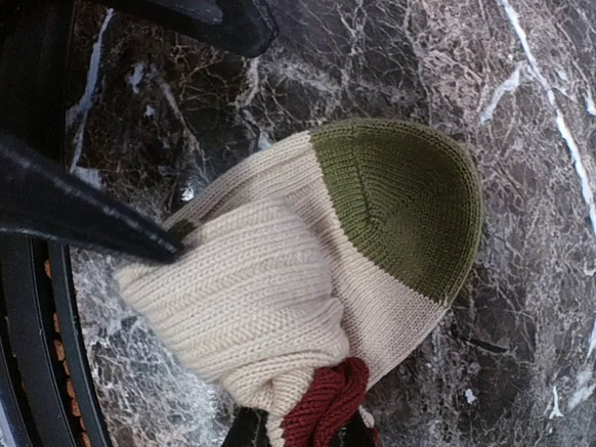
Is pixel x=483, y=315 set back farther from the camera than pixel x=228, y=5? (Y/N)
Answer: Y
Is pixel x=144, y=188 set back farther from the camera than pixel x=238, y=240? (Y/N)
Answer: Y
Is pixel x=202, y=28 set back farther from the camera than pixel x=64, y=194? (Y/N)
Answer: Y
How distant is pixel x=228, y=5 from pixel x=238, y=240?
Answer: 6.2 cm
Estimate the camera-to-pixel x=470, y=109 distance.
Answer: 11.1 cm
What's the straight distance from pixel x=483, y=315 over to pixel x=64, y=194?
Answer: 12.3 cm
